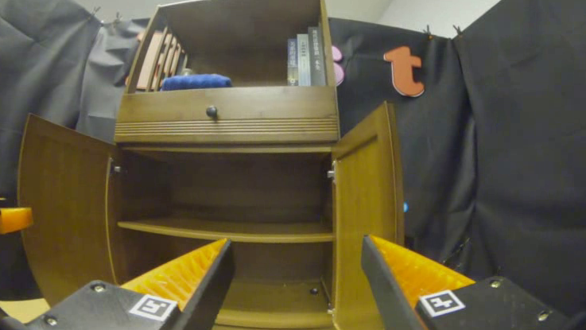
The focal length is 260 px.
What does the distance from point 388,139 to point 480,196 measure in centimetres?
95.3

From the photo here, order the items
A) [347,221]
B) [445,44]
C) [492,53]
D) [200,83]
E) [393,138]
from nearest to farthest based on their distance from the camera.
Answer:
[393,138], [347,221], [200,83], [492,53], [445,44]

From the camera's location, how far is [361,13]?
90.16 inches

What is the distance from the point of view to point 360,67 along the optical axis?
103.0 cm

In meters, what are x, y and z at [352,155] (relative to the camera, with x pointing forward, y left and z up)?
(0.419, -0.100, 0.017)

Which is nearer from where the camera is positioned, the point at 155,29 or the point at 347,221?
the point at 347,221

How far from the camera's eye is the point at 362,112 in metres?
0.997

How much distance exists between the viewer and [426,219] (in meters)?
0.917

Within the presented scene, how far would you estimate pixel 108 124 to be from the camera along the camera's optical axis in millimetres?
779

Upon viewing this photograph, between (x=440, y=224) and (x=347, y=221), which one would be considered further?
(x=440, y=224)

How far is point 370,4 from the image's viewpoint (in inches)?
84.13

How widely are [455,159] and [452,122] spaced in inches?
7.61

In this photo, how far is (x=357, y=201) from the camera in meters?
0.390

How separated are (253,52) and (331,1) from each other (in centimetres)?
187.1

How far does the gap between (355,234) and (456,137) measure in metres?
0.872

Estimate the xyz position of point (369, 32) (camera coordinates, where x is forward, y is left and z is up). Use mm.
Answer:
(1067, -386, 741)

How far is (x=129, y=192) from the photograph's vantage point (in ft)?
1.872

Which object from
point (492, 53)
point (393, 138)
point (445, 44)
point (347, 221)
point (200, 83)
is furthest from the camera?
point (445, 44)

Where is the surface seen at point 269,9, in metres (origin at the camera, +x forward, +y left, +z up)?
(0.737, 0.087, 0.617)

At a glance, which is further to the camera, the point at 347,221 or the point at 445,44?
the point at 445,44

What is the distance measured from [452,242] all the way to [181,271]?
3.715 ft

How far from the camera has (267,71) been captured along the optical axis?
0.979 metres

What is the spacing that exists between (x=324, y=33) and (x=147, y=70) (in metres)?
0.636
